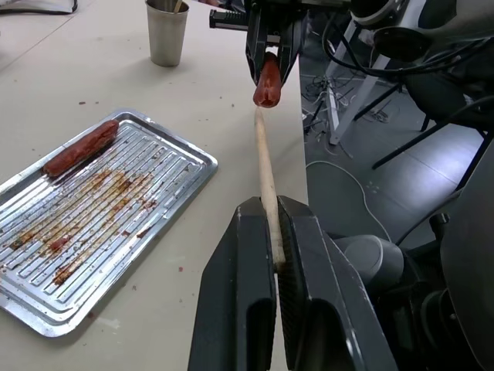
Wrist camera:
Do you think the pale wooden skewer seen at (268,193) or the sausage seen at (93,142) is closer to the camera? The pale wooden skewer.
